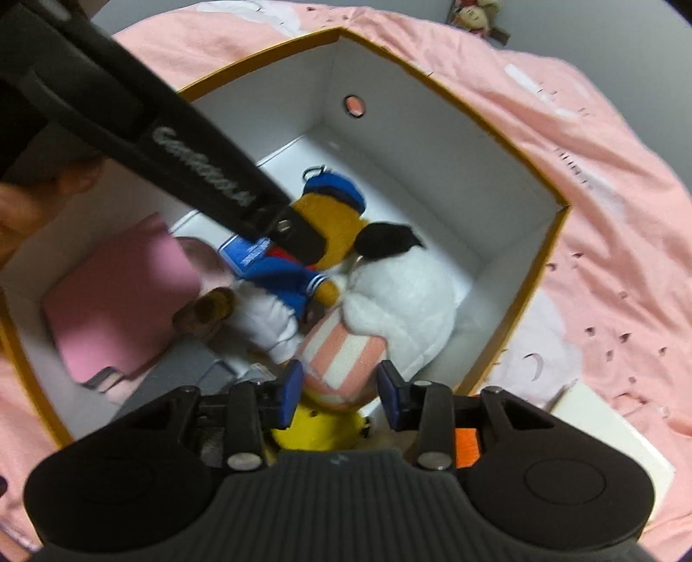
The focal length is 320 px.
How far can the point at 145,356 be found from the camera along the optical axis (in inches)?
6.03

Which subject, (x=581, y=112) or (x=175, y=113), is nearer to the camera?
(x=175, y=113)

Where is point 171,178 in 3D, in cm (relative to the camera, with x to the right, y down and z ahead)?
(-4.0, -2.6, 6.5)

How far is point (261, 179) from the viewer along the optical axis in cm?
8.6

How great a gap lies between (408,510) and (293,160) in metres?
0.28

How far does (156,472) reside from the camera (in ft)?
0.15

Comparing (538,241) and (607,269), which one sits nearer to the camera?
(538,241)

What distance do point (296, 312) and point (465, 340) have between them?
0.10 metres

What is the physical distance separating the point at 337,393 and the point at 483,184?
0.590 ft

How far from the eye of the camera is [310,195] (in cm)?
20.7

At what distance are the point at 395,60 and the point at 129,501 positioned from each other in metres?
0.26

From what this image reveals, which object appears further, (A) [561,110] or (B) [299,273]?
(A) [561,110]

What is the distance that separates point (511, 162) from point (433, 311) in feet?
0.39

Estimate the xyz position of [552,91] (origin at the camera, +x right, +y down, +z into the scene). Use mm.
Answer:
(477, -451, 514)

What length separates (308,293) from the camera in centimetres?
18.2

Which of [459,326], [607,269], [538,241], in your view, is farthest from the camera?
[607,269]

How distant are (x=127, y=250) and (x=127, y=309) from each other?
0.04 metres

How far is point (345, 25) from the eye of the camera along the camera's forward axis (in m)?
0.39

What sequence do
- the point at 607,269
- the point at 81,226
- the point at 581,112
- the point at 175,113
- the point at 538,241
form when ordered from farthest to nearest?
the point at 581,112, the point at 607,269, the point at 538,241, the point at 81,226, the point at 175,113

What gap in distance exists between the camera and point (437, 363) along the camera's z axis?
18.5cm

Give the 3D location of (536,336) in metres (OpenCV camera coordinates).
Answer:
(0.163, 0.038, 0.235)

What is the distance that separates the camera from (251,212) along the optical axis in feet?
0.30

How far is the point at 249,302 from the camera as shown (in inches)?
6.68
